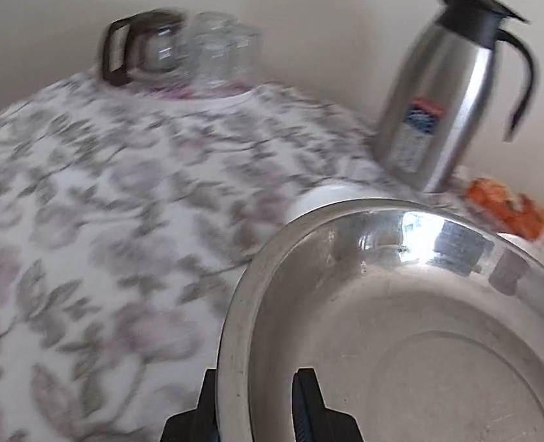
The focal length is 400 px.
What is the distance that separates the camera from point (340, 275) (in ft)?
0.552

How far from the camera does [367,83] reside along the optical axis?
646 mm

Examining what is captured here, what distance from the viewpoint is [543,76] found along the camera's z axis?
50.0 centimetres

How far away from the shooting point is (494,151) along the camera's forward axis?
0.600 m

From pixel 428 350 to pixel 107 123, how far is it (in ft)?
1.523

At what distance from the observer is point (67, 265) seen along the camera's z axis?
30.2 cm

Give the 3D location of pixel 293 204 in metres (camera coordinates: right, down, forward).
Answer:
(0.023, -0.018, 0.415)

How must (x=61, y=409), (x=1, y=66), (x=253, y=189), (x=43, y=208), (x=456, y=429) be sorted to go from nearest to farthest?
1. (x=456, y=429)
2. (x=61, y=409)
3. (x=43, y=208)
4. (x=253, y=189)
5. (x=1, y=66)

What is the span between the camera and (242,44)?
0.576m

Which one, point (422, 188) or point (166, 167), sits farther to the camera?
point (422, 188)

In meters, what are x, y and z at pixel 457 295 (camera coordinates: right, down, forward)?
(0.098, 0.036, 0.191)

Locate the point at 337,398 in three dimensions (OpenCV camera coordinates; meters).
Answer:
(0.025, 0.065, 0.136)

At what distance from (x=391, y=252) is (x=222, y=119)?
15.99 inches

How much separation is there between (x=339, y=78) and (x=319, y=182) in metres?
0.290

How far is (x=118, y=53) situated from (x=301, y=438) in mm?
599

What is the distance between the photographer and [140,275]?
12.24 inches

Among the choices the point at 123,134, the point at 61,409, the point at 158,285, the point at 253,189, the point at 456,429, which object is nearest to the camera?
the point at 456,429

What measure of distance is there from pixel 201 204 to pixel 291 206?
9.3 cm

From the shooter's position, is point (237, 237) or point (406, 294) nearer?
point (406, 294)

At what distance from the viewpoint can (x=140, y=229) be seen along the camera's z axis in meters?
0.349

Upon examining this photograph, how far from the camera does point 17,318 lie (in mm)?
253

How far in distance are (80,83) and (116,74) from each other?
0.267 ft
